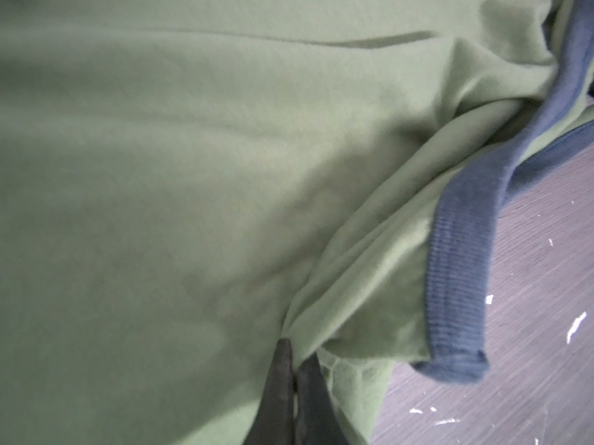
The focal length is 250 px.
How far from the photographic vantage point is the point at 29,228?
0.077 m

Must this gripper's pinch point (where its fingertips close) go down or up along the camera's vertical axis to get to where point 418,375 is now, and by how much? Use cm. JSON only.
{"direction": "down", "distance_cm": 3.5}

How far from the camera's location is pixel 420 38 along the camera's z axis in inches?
4.91

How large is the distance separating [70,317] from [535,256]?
0.919 feet

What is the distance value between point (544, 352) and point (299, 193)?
0.233 meters

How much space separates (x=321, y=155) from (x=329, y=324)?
0.065 m

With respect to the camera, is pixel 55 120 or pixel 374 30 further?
pixel 374 30

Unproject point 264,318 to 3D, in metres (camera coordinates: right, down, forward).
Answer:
(-0.014, 0.037, 0.105)

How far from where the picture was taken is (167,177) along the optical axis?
0.091m

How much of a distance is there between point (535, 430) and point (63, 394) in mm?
290

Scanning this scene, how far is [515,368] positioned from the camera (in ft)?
0.610

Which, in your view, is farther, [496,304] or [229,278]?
[496,304]

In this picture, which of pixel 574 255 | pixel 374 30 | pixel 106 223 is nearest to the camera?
pixel 106 223

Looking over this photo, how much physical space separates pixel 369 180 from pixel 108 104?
0.353ft

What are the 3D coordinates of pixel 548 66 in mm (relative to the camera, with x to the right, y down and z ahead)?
(134, -78, 137)

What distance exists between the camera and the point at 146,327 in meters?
0.089

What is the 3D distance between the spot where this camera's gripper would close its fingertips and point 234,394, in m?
0.025

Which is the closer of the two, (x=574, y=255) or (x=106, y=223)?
(x=106, y=223)

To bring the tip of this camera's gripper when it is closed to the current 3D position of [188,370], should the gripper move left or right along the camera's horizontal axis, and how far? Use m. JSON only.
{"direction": "left", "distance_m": 0.036}

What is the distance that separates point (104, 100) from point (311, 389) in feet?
0.360

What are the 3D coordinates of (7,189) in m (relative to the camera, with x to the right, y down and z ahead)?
(-0.092, -0.010, 0.075)

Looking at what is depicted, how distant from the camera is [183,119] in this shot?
0.297 ft

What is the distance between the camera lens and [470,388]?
0.546ft

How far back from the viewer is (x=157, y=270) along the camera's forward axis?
0.090 metres

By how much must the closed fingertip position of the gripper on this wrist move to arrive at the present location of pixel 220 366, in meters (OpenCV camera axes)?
(-0.026, 0.004, 0.001)

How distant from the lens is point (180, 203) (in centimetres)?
9.2

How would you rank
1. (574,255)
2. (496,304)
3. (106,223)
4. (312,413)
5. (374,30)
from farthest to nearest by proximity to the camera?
(574,255) → (496,304) → (374,30) → (106,223) → (312,413)
